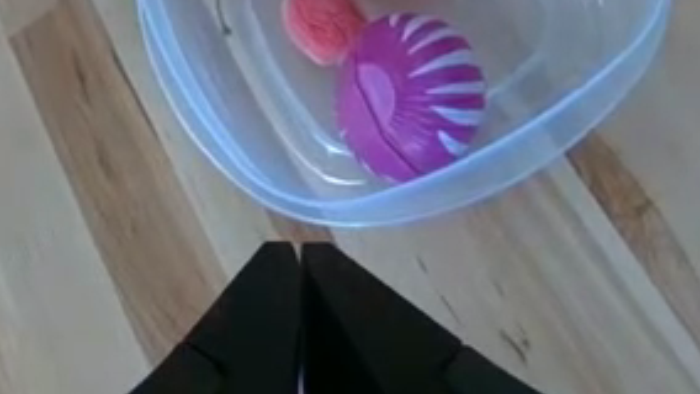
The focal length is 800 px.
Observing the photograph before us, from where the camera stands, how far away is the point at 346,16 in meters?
0.288

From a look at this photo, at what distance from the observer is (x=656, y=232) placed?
0.880 ft

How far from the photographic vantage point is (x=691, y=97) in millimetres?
273

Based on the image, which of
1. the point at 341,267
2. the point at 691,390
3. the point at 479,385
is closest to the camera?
the point at 479,385

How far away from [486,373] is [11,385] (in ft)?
0.863

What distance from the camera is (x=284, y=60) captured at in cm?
29.2

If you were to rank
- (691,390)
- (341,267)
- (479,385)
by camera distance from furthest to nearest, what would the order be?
(691,390), (341,267), (479,385)

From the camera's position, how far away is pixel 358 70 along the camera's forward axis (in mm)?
269

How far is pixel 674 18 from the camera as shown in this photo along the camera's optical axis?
0.277m

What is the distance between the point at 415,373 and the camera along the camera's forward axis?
7.1 centimetres

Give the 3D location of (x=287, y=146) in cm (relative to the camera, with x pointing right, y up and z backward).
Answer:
(-2.3, 1.8, -28.8)

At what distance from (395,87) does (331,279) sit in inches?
7.03

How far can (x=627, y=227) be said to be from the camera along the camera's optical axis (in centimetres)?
27.0

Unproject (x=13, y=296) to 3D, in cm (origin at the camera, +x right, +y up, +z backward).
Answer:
(-12.9, -3.9, -29.4)

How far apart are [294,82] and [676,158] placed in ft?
0.423

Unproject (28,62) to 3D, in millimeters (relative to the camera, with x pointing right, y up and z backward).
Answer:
(-131, 54, -308)

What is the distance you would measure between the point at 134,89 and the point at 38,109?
0.042 meters

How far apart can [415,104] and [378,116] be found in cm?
1.3

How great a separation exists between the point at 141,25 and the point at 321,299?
242mm

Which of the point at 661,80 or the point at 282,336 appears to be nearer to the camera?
the point at 282,336

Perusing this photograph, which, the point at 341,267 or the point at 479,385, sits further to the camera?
the point at 341,267

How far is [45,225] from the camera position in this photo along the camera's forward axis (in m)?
0.297

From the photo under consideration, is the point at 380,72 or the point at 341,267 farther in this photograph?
the point at 380,72
